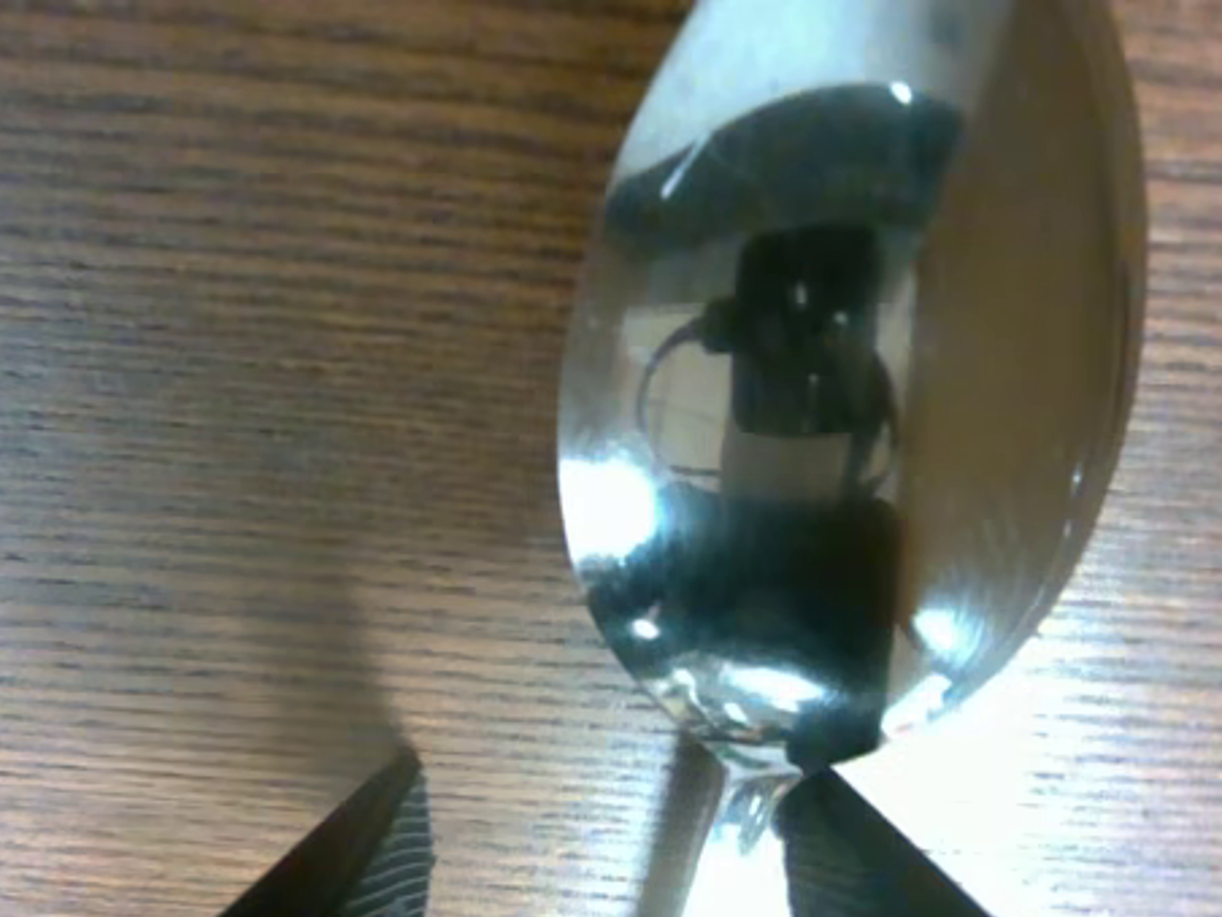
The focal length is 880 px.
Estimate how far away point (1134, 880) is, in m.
0.102
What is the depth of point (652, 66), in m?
0.063
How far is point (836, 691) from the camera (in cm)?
7.3
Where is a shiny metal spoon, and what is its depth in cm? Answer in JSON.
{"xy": [855, 334], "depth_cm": 6.5}
